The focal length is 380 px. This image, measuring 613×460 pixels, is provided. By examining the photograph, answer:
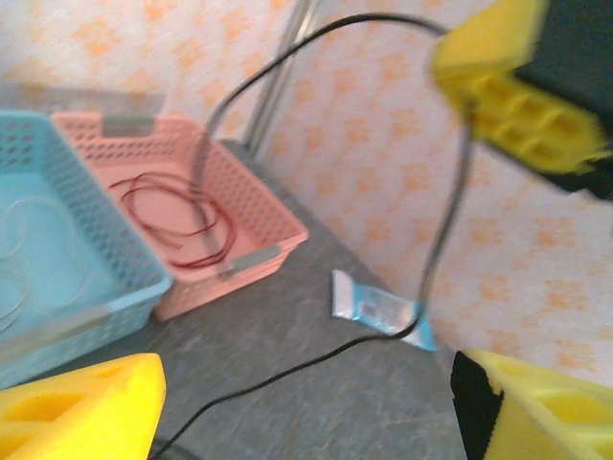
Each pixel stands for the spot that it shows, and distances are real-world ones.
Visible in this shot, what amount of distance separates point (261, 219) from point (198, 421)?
0.927 ft

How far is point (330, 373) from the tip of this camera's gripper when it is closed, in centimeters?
39.0

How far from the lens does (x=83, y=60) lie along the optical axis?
1.641 ft

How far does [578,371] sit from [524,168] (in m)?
0.569

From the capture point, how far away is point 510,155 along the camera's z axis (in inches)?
5.75

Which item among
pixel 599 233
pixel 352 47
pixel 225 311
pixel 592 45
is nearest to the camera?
pixel 592 45

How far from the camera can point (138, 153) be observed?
0.573 metres

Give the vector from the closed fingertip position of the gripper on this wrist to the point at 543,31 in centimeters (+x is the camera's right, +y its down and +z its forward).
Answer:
(7.1, -9.4, 1.7)

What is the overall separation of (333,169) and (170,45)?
354 mm

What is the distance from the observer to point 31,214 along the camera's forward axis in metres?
0.432

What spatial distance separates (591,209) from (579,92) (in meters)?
0.511

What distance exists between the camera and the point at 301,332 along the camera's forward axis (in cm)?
48.5

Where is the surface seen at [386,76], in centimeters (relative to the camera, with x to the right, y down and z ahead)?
(14.5, -26.4, 64.1)

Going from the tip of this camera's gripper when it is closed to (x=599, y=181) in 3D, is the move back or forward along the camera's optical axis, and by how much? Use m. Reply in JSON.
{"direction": "forward", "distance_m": 0.031}

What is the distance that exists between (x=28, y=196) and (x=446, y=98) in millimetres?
488

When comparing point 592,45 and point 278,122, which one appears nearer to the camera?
point 592,45

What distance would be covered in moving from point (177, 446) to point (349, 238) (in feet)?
1.656

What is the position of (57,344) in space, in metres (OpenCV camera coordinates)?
(-0.196, 0.091, 0.299)

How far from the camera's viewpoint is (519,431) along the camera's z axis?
65 millimetres

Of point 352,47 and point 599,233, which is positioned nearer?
point 599,233

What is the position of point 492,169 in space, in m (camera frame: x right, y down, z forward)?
(0.290, -0.094, 0.570)

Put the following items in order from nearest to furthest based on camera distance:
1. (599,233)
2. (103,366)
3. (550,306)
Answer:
(103,366)
(599,233)
(550,306)

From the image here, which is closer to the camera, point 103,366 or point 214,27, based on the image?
point 103,366

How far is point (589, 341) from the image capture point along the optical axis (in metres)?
0.536

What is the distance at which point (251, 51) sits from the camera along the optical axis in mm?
685

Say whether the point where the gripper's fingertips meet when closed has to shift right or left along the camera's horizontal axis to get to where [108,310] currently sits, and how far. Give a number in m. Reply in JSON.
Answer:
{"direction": "left", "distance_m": 0.156}

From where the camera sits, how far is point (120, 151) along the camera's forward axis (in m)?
0.548
